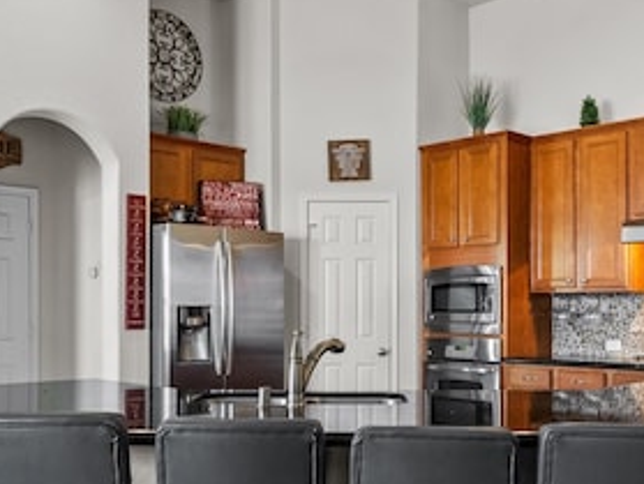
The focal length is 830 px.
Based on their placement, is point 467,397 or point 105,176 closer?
point 467,397

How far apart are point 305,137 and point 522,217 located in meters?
1.67

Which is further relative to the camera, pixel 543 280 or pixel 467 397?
pixel 543 280

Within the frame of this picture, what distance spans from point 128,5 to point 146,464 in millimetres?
3761

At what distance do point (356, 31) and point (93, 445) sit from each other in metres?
4.79

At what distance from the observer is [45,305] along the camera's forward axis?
594 cm

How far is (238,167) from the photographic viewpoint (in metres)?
6.23

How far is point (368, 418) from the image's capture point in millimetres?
2297

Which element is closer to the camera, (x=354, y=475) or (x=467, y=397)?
(x=354, y=475)

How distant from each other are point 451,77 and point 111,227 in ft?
9.29

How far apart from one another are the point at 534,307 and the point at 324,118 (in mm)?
2032

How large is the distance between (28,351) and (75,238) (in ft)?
2.78

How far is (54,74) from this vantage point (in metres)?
5.00

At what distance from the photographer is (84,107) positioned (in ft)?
16.8

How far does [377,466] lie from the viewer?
72.9 inches

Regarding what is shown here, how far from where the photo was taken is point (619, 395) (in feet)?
8.76

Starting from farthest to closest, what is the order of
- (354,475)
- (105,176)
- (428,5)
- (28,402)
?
1. (428,5)
2. (105,176)
3. (28,402)
4. (354,475)

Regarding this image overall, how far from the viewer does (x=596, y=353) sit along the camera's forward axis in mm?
5694

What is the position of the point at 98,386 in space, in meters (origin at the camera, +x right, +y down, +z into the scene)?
(-0.82, 0.54, 3.07)

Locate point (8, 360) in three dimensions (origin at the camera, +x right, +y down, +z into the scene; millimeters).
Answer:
(-2128, 820, 5700)

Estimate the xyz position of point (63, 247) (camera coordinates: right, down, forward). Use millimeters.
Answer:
(-1831, 56, 6019)

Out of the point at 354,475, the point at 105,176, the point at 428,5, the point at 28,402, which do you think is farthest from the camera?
the point at 428,5

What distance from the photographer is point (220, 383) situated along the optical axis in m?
5.37
